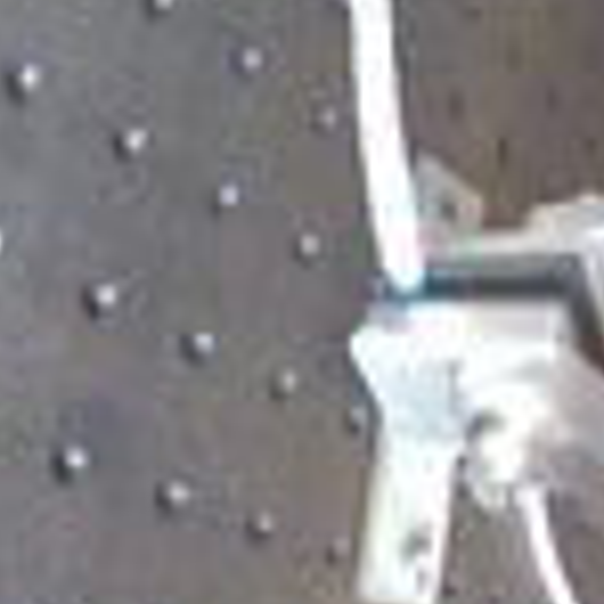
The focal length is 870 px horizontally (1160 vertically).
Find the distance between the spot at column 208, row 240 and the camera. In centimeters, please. The spot at column 208, row 240 appears at a camera distance of 18.3 cm.
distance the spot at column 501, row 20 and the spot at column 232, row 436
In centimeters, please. The estimated distance from the spot at column 232, row 436 to the spot at column 501, row 20 is 13.8 cm.
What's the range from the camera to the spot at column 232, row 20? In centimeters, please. By my estimate, the spot at column 232, row 20 is 18.9 cm from the camera.
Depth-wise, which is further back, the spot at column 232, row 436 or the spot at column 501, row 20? Between the spot at column 232, row 436 and the spot at column 501, row 20, the greater distance from the camera belongs to the spot at column 501, row 20.
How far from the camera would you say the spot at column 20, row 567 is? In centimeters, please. The spot at column 20, row 567 sits 15.2 cm from the camera.
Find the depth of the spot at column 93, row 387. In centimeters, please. The range from the camera to the spot at column 93, row 387 is 16.4 cm.
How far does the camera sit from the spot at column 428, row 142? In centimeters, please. From the viewpoint of this photo, the spot at column 428, row 142 is 23.4 cm away.
